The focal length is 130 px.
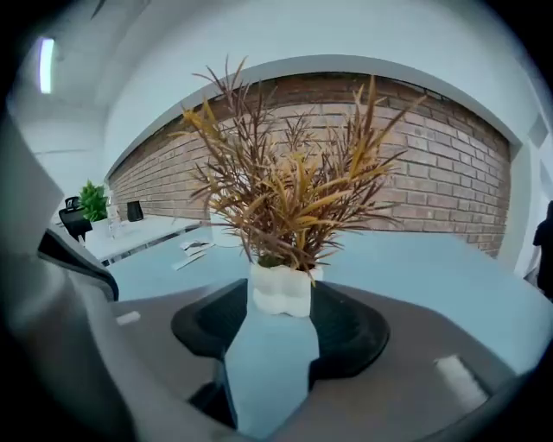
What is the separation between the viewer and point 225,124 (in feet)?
1.711

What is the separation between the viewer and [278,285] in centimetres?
14.1

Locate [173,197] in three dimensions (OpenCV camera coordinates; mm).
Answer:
(-691, -142, 720)

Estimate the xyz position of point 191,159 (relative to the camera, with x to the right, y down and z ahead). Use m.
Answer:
(-0.486, -0.334, 0.615)

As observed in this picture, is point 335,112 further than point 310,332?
Yes

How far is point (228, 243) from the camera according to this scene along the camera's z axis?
13.93 inches

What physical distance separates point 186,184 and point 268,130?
0.554 metres

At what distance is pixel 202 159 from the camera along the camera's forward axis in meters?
0.596

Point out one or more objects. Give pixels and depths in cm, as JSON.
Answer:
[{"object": "small white lumpy pot", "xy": [279, 290], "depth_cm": 14.3}]

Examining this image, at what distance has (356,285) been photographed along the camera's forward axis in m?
0.195

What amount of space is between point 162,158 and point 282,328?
1.121m

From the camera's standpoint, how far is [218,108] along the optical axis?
509 mm

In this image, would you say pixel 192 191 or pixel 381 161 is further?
pixel 192 191

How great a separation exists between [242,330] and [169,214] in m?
0.979

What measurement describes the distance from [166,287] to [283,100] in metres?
0.711

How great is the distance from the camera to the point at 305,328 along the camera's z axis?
13.1 centimetres

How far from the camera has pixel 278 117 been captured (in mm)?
461

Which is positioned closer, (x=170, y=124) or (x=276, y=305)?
(x=276, y=305)
